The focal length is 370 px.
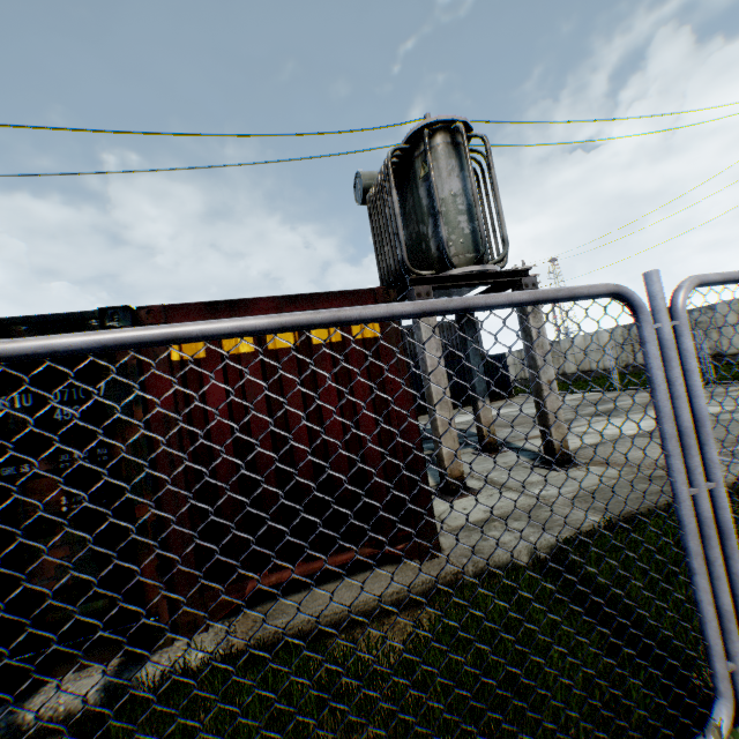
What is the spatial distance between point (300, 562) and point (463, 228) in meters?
5.82

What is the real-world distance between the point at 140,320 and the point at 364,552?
3.14m

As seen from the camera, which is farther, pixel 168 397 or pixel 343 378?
pixel 343 378

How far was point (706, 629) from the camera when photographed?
1.62 metres

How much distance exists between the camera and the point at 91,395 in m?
3.27

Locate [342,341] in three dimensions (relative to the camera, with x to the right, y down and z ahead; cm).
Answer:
(-29, -30, 398)

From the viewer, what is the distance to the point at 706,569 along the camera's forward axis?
170 cm

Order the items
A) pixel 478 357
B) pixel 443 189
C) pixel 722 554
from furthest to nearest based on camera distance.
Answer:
1. pixel 478 357
2. pixel 443 189
3. pixel 722 554

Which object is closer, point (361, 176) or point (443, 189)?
point (443, 189)

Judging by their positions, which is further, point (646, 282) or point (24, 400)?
point (24, 400)

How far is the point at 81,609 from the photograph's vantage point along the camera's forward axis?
10.2 ft

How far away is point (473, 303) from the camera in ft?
4.76

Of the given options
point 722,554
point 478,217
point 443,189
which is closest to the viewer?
point 722,554

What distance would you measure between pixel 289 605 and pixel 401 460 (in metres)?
1.75

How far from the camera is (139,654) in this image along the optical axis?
3141mm

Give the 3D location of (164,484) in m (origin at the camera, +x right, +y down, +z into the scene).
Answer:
(-1.86, 1.04, 3.35)

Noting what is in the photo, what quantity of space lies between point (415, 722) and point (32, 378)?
12.5 feet

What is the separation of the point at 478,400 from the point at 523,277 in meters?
3.07

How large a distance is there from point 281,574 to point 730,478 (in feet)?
18.9

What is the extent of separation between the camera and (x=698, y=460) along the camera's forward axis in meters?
1.69

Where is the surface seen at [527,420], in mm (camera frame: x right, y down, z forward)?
(5505, 1795, 12906)

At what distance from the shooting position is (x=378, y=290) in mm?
4113

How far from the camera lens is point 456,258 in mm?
6590
